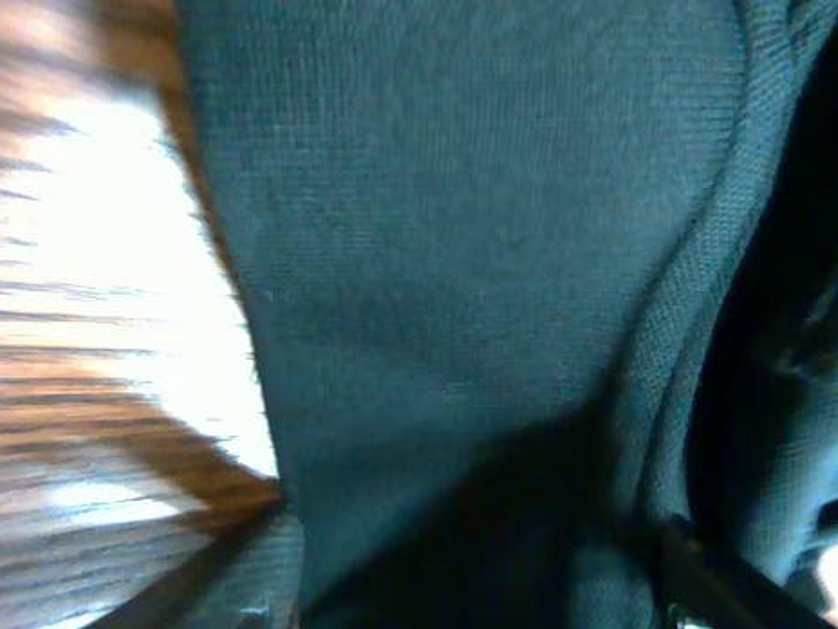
Along the camera's viewing axis, the black garment seen at [493, 161] is 7 centimetres out.
In the plane normal to the approach direction, the tool must move to align with the black garment seen at [493, 161] by 0 centimetres right and 6 centimetres up.
